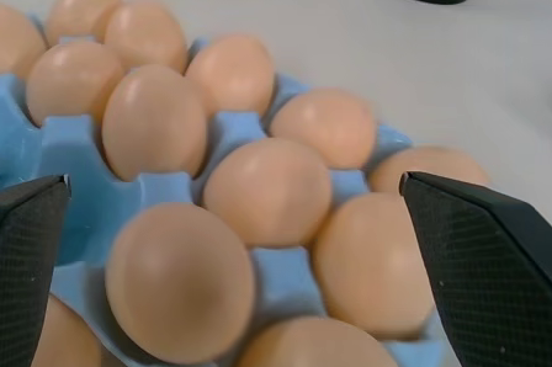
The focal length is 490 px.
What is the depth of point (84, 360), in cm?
12.5
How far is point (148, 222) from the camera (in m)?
0.141
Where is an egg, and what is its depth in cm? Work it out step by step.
Location: (180, 283)
Edges: (124, 227), (237, 341)
Size in pixels = sqrt((237 - 124)^2 + (341 - 227)^2) = 161 px
Physical size ≈ 4.5 cm
Depth = focal length * physical size / size in pixels = 490 * 4.5 / 161 = 13.7 cm
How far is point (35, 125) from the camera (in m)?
0.201
